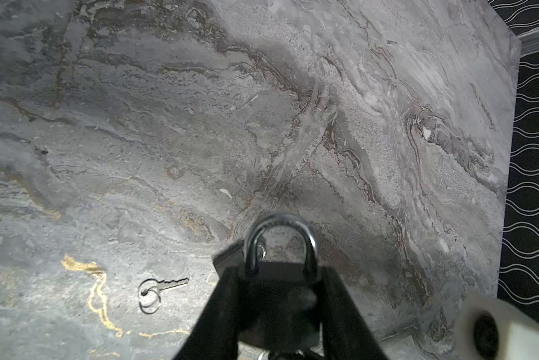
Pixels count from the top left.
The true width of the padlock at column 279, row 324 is 2.8 centimetres.
